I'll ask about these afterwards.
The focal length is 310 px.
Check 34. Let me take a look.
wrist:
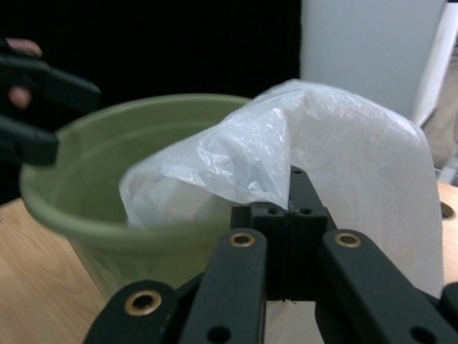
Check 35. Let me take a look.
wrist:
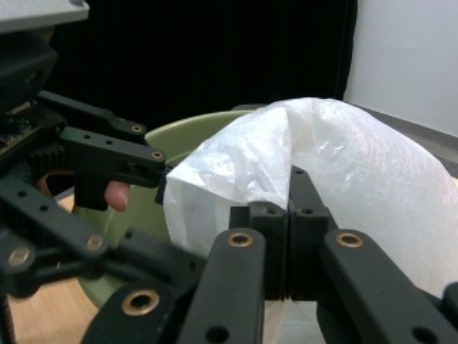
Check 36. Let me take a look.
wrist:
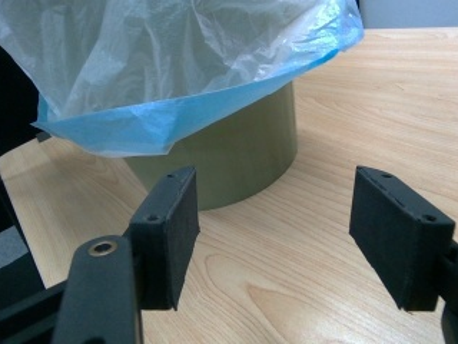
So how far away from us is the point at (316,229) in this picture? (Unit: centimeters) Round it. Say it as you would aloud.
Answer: Twenty-one centimetres.
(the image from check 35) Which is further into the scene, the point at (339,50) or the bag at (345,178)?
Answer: The point at (339,50).
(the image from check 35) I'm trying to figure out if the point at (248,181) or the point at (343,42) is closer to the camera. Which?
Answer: The point at (248,181).
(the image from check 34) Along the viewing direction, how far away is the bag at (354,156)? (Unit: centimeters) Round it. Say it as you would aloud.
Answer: Fifteen centimetres.
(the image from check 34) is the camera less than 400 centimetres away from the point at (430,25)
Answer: Yes.
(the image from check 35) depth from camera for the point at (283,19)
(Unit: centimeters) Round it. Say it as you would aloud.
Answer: One hundred forty-seven centimetres.
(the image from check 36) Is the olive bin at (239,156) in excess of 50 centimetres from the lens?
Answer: No.
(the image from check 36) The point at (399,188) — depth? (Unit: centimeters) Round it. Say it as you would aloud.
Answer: Eight centimetres.
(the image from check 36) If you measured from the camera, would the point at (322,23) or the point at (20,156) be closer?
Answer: The point at (322,23).
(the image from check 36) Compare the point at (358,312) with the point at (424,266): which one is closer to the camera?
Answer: The point at (424,266).
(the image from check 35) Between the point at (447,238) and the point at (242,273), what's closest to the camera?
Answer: The point at (242,273).
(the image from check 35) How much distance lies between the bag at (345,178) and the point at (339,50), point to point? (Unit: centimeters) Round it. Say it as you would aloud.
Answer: One hundred fifty-five centimetres.
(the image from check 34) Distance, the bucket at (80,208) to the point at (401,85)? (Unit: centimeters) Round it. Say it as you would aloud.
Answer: One hundred eighty-one centimetres.
